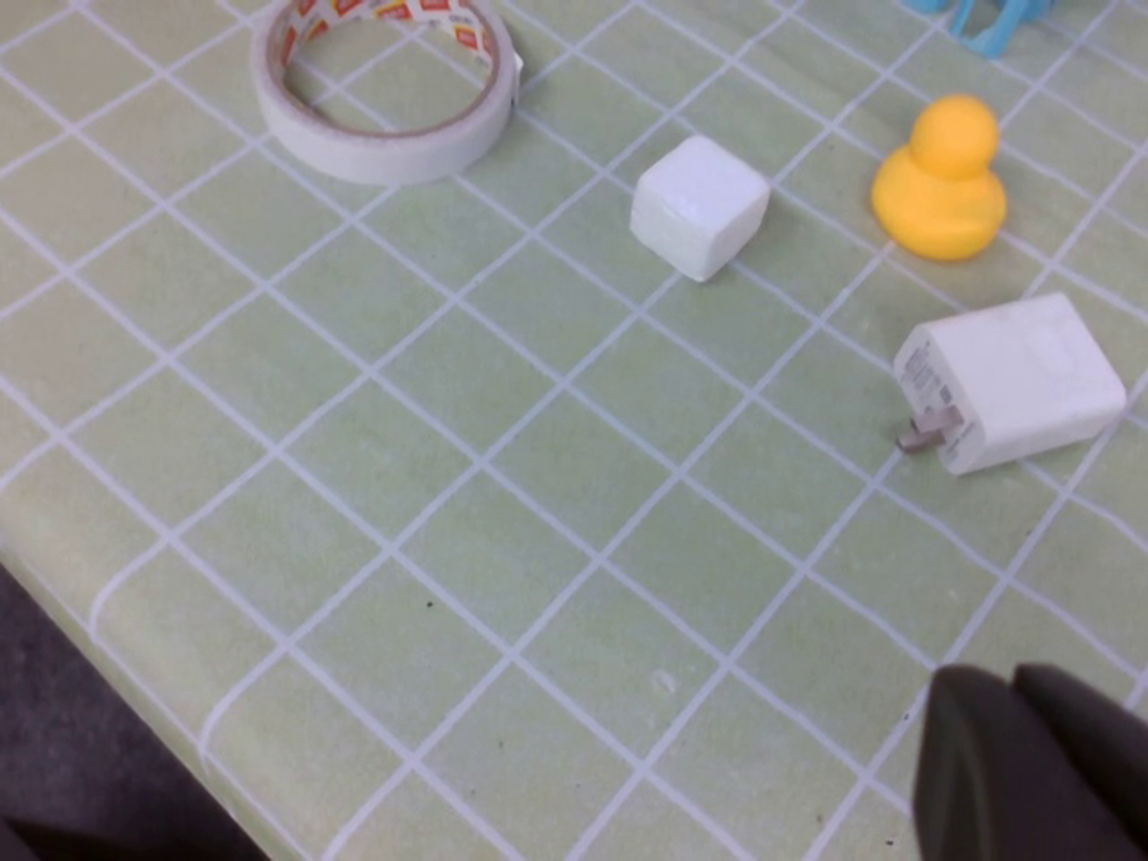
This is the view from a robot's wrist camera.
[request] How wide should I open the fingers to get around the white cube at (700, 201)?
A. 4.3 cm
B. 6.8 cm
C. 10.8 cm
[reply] A.
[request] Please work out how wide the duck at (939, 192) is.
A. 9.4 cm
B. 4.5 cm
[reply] B.
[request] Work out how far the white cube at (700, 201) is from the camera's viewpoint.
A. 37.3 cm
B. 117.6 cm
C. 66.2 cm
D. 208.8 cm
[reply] A.
